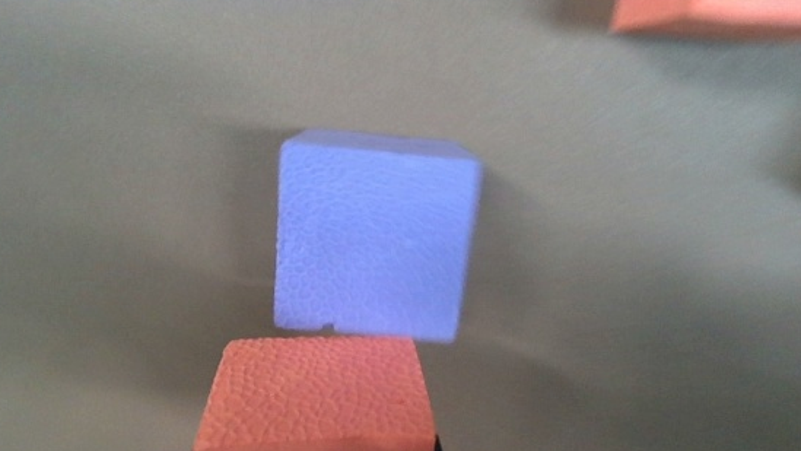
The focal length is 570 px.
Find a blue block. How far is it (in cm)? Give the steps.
Location: (375, 221)
Endpoints: (279, 227), (471, 242)
Apparent size = √((471 − 279)² + (242 − 227)²) = 193 px
Physical size ≈ 6.0 cm
Distance from the camera = focal length × physical size / apparent size = 570 × 6.0 / 193 = 17.7 cm
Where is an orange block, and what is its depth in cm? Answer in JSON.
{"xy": [314, 444], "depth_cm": 12.8}
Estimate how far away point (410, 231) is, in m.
0.175
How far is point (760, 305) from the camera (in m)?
0.238
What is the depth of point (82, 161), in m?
0.231
